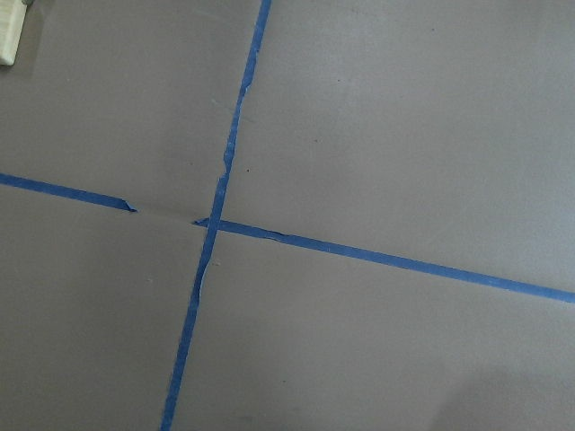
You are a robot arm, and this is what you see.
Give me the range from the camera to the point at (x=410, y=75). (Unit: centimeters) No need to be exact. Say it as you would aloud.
Forty-two centimetres.
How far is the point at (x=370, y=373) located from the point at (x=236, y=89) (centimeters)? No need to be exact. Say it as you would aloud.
Thirty centimetres.
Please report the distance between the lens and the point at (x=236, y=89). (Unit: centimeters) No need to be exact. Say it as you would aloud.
Forty-one centimetres.
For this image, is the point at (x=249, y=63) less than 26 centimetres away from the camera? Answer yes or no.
No.
